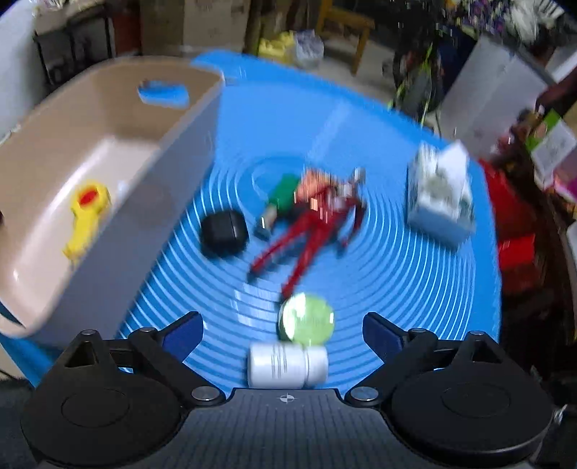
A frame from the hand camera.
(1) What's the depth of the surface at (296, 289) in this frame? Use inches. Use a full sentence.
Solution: The depth of the surface at (296, 289) is 10 in.
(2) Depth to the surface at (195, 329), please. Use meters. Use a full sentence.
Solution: In this image, the depth of the surface at (195, 329) is roughly 0.12 m.
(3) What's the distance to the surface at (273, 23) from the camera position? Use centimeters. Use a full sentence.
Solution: The surface at (273, 23) appears at a camera distance of 108 cm.
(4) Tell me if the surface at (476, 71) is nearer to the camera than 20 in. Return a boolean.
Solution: false
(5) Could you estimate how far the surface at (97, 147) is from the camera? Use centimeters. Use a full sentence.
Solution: Measured from the camera, the surface at (97, 147) is 28 cm away.
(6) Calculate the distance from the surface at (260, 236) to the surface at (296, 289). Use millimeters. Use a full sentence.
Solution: The distance of the surface at (260, 236) from the surface at (296, 289) is about 66 mm.
